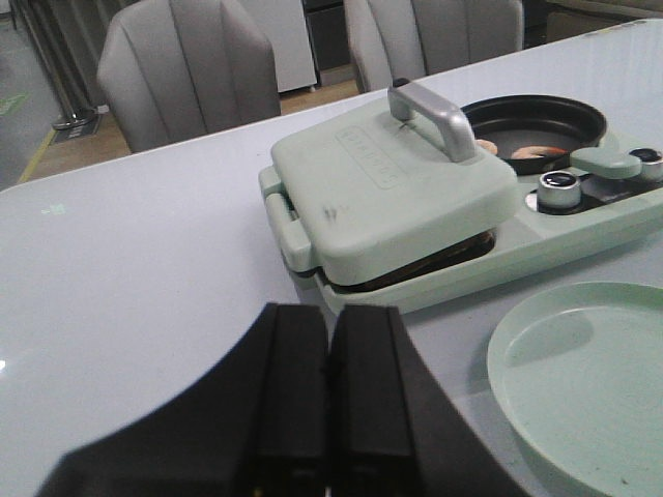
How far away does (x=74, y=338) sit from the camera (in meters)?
0.489

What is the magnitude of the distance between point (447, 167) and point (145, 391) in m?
0.306

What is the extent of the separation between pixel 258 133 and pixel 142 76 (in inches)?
30.40

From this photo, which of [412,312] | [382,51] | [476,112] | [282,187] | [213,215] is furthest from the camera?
[382,51]

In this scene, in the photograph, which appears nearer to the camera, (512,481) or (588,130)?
(512,481)

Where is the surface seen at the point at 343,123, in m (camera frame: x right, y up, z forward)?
(0.012, 0.108, 0.541)

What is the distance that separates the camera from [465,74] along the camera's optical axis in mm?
952

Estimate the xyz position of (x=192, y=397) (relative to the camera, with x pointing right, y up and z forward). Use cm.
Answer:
(-2.1, -2.6, 7.7)

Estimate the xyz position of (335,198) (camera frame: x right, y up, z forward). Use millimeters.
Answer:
(2, 23, 422)

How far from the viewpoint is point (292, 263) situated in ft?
1.311

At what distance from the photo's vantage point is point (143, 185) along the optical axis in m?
0.762

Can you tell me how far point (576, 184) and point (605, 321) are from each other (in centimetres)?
11.1

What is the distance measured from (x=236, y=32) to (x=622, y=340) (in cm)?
133.1

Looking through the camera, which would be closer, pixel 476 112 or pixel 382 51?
pixel 476 112

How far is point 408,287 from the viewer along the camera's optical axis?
0.385m

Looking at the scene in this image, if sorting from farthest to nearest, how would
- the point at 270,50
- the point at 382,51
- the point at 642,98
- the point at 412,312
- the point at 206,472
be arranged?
the point at 270,50
the point at 382,51
the point at 642,98
the point at 412,312
the point at 206,472

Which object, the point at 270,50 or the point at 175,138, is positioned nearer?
the point at 270,50

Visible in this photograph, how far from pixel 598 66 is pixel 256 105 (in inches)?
36.89

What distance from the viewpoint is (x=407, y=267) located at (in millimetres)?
388

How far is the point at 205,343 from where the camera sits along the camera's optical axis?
1.492 feet

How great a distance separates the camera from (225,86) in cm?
152.8

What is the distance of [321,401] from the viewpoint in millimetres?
82

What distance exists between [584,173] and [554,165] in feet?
0.103
